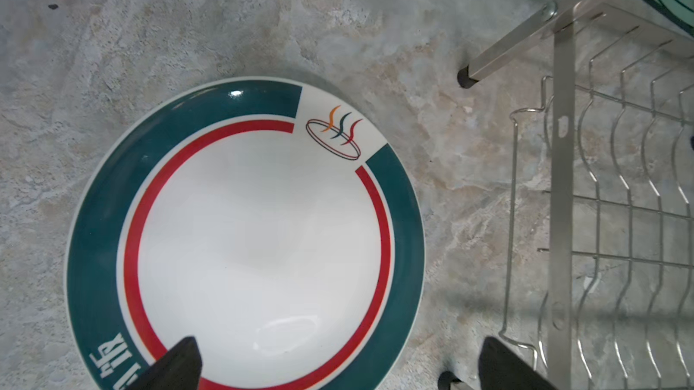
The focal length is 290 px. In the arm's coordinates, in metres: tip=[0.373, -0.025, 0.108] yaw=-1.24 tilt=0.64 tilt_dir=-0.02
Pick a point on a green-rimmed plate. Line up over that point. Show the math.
Green-rimmed plate: at (258, 240)
Spot straight below the gripper: (299, 287)
Gap right in the picture ≈ -0.027 m
Gap up in the picture ≈ 0.029 m
Picture right, in the arm's axes = (cos(yaw), sin(yaw)) = (cos(-1.24), sin(-1.24)) = (0.325, -0.946)
Picture up, in the arm's axes = (-sin(yaw), cos(yaw)) = (0.946, 0.325)
Move = gap right × picture right + gap up × picture up = -0.027 × (0.325, -0.946) + 0.029 × (0.946, 0.325) = (0.019, 0.035) m
Goal = tip + move = (0.373, -0.025) + (0.019, 0.035) = (0.392, 0.010) m
Distance to move = √(0.019² + 0.035²) = 0.040 m
Lined up before moving (within 0.02 m)? 0.040 ≥ 0.02, so no
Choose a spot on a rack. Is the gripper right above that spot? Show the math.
Rack: at (561, 195)
Spot straight below the gripper: (299, 287)
Gap right in the picture ≈ 0.133 m
Gap up in the picture ≈ 0.053 m
Picture right, in the arm's axes = (cos(yaw), sin(yaw)) = (cos(-1.24), sin(-1.24)) = (0.325, -0.946)
Picture up, in the arm's axes = (-sin(yaw), cos(yaw)) = (0.946, 0.325)
Move = gap right × picture right + gap up × picture up = 0.133 × (0.325, -0.946) + 0.053 × (0.946, 0.325) = (0.093, -0.109) m
Goal = tip + move = (0.373, -0.025) + (0.093, -0.109) = (0.466, -0.134) m
Distance to move = √(0.093² + (-0.109)²) = 0.143 m
Lined up (within 0.02 m)? 0.143 ≥ 0.02, so no
